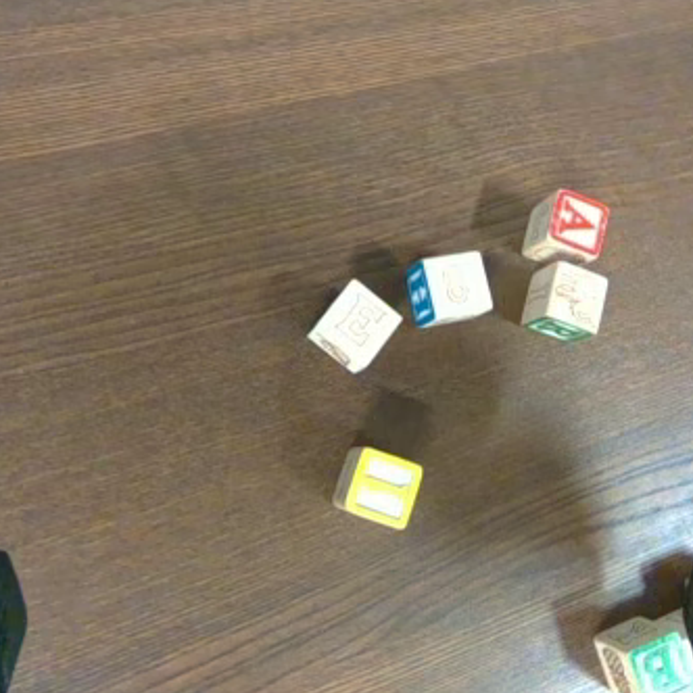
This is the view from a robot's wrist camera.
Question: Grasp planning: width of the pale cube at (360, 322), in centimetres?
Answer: 2.9 cm

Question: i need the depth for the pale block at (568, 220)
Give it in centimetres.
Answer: 35.0 cm

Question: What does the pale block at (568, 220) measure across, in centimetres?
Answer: 3.9 cm

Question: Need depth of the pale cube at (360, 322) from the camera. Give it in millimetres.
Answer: 317 mm

